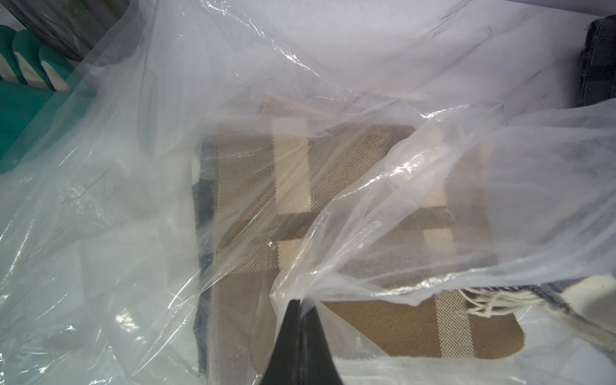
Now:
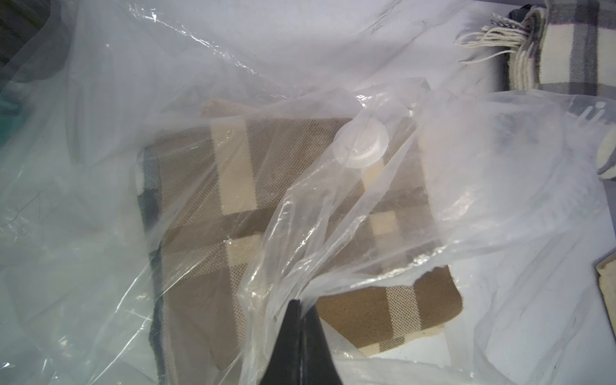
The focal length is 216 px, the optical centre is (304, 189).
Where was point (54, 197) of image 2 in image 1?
[117, 178]
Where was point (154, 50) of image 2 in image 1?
[218, 43]
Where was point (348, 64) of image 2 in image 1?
[406, 68]
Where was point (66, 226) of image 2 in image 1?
[126, 208]
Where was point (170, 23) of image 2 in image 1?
[239, 16]
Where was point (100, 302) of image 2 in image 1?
[150, 284]
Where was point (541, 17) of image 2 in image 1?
out of view
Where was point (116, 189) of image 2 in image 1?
[173, 176]
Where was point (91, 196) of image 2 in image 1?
[150, 180]
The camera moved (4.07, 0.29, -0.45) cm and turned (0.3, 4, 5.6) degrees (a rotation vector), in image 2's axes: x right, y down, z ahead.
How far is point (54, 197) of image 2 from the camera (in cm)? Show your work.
In image 1: (117, 178)
Lens distortion: small
Corrected for the turn = (117, 178) rotated by (-0.3, -4, -5.6) degrees = (89, 199)
Parallax in x = 89 - 54 = 35 px
Pixels from centre = 89 - 304 = -215 px
Depth = (focal length * move right - pixels from centre * move ahead) / parallax = (216 * 4.07 - (-215) * (-0.45)) / 35 = (879.12 - 96.75) / 35 = 782.37 / 35 = 22.4 cm
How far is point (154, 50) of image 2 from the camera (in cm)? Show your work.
In image 1: (218, 43)
Lens distortion: small, but non-square pixels can throw off triangulation
Depth: about 25.1 cm
